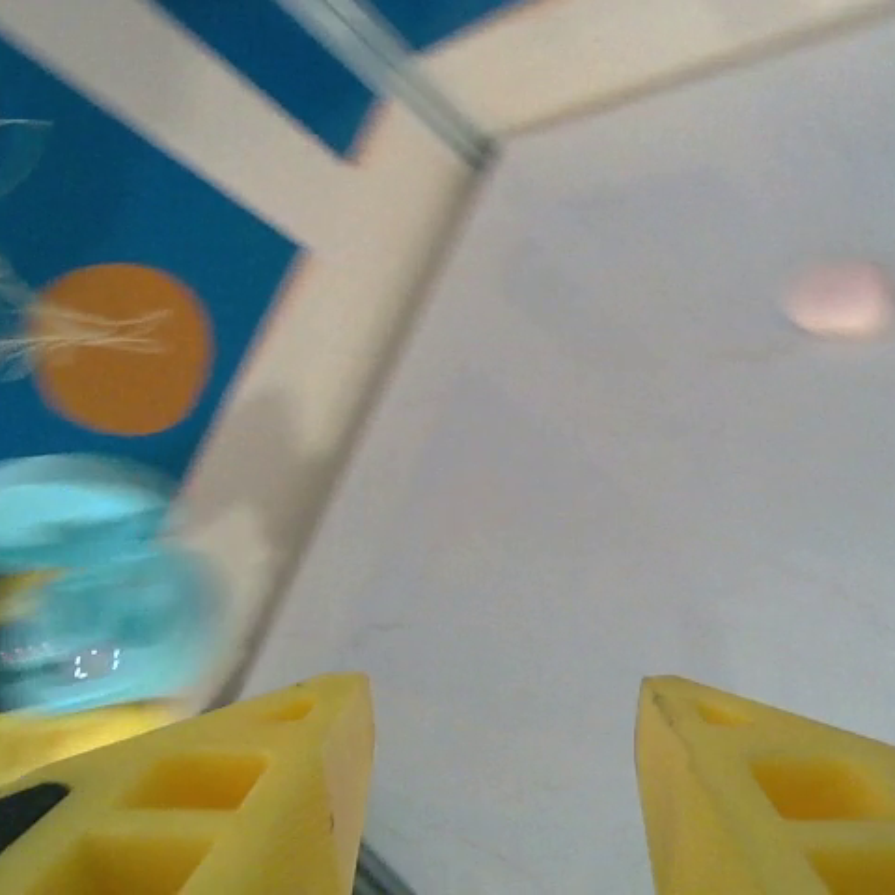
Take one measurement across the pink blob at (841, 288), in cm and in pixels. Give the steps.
Actual size ≈ 4.8 cm
Edge pixels: (841, 260), (841, 338)
Apparent size = 338 - 260 = 78 px
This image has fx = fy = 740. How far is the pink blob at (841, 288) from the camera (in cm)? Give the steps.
Depth = focal length · actual size / apparent size = 740 · 4.8 / 78 = 45.5 cm
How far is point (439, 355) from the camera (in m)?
0.759
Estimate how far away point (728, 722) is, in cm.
7.8
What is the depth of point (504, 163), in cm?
84.8
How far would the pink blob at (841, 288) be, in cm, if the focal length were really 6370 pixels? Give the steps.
Depth = focal length · actual size / apparent size = 6370 · 4.8 / 78 = 392.0 cm
